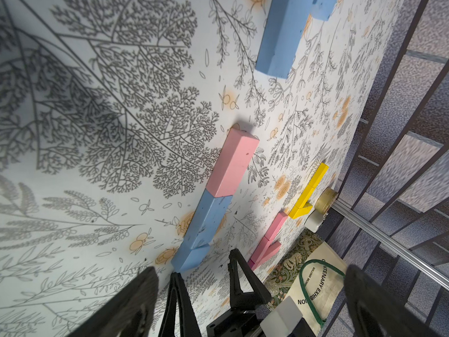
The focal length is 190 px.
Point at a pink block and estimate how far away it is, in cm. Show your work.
Position in the image: (241, 143)
Edge pixels: (217, 197), (246, 132)
Apparent size = √((246 − 217)² + (197 − 132)²) = 71 px
Physical size ≈ 6.1 cm
Depth = focal length × physical size / apparent size = 190 × 6.1 / 71 = 16.3 cm
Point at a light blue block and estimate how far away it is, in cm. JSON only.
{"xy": [290, 8], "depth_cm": 12.8}
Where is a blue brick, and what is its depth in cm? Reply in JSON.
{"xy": [188, 258], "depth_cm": 19.2}
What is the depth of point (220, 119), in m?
0.153
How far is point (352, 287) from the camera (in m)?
0.080
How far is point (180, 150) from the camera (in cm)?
13.9
